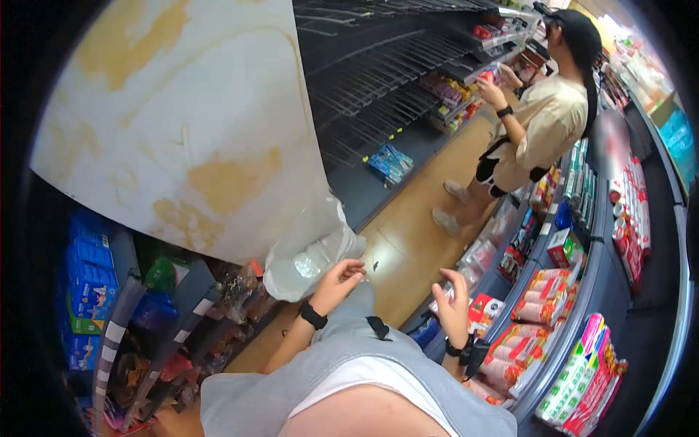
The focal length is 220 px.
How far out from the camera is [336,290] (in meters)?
0.390

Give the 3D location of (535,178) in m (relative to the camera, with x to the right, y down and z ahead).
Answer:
(0.794, -0.242, 0.792)

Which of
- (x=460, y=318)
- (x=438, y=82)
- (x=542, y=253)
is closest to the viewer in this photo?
(x=460, y=318)

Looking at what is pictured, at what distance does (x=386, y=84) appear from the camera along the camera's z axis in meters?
0.611

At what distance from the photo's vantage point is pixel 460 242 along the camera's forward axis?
4.925ft

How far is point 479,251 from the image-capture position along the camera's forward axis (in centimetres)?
126.5

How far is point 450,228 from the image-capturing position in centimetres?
146.4

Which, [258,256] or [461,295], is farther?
[258,256]

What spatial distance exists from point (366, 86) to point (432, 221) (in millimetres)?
1121

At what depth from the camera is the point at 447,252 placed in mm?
1450

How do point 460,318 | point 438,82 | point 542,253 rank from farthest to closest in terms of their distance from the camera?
point 438,82 > point 542,253 > point 460,318

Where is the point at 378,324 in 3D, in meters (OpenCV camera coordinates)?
(0.034, 0.216, 0.479)

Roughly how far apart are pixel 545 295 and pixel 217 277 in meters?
1.253

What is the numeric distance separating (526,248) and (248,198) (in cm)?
127.9

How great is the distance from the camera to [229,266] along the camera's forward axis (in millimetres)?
771

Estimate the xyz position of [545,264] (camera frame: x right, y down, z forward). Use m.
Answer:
(0.696, 0.132, 0.641)

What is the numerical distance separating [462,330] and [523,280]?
491 millimetres

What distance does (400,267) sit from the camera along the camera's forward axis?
143.8 centimetres

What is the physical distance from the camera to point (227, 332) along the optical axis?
1.005 metres

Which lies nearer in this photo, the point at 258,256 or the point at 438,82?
the point at 258,256

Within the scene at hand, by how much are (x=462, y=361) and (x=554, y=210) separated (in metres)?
0.859

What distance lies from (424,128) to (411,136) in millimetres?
160

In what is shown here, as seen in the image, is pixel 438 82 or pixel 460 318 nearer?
pixel 460 318
